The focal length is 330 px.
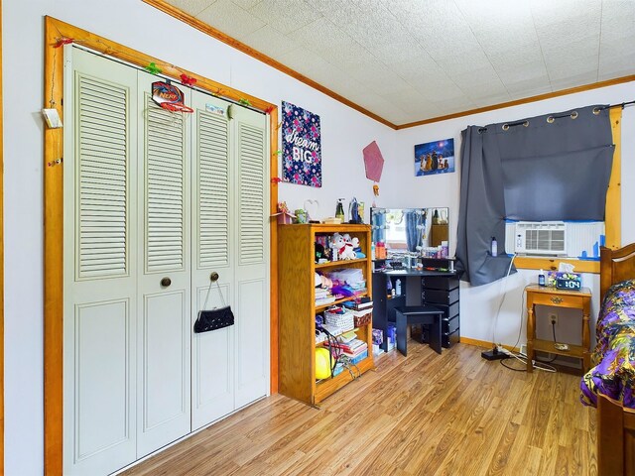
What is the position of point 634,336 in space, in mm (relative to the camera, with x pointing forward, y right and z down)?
(1391, 1327, 413)

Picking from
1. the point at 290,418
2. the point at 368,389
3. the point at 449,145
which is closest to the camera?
the point at 290,418

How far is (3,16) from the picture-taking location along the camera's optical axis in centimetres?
132

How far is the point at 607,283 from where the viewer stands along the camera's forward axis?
2.65 metres

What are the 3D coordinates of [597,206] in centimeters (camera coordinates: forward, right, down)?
(279, 235, -26)

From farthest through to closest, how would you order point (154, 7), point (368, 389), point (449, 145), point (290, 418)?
point (449, 145)
point (368, 389)
point (290, 418)
point (154, 7)

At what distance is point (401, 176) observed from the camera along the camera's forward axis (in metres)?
3.96

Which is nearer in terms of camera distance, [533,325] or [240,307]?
[240,307]

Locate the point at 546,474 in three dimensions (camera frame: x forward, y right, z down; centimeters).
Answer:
(162, 112, 116)

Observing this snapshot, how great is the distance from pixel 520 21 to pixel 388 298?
2355 mm

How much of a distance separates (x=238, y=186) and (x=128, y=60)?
0.88 metres

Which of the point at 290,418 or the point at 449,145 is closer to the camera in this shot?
the point at 290,418

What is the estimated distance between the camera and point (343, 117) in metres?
3.16

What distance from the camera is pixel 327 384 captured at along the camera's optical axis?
2.40 meters

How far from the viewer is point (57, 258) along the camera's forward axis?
1440 mm

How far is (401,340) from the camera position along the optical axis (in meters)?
3.21

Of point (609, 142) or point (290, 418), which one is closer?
point (290, 418)

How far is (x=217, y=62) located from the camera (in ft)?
6.86

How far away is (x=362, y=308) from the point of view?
271 cm

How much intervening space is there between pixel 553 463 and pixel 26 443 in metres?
2.45

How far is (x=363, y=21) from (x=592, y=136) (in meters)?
2.26

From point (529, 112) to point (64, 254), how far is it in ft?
12.4

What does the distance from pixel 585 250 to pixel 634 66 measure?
1.45 metres
